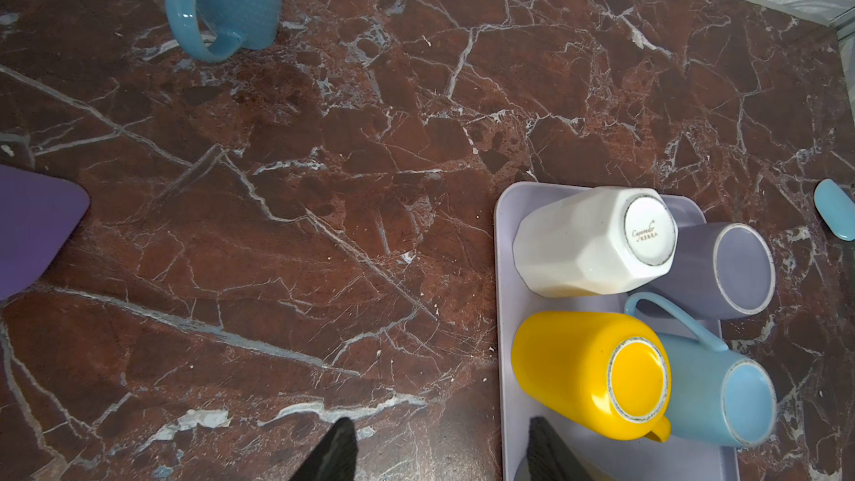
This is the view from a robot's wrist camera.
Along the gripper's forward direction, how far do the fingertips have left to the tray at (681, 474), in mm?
138 mm
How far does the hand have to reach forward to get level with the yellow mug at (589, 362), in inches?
3.8 in
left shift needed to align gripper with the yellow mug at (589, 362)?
no
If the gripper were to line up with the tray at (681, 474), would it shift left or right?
right
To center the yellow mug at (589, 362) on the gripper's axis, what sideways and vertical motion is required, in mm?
right 99 mm, then down 68 mm
